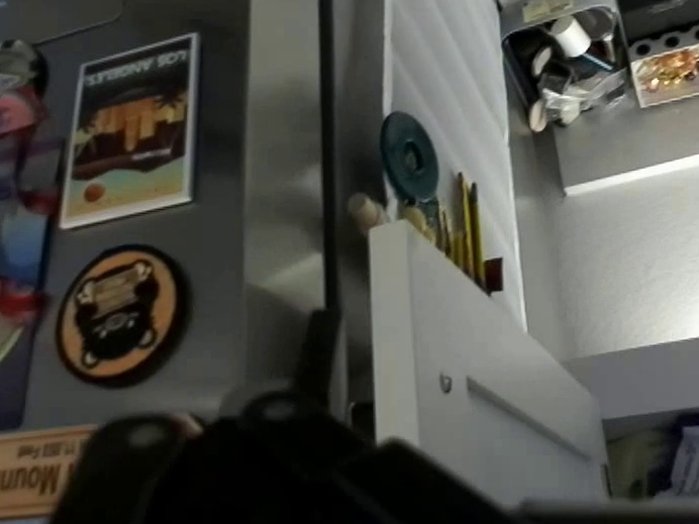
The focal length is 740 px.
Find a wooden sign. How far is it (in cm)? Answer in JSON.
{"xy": [13, 468], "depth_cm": 28.4}
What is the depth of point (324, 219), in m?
0.37
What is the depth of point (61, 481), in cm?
27.6
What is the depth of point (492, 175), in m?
0.69
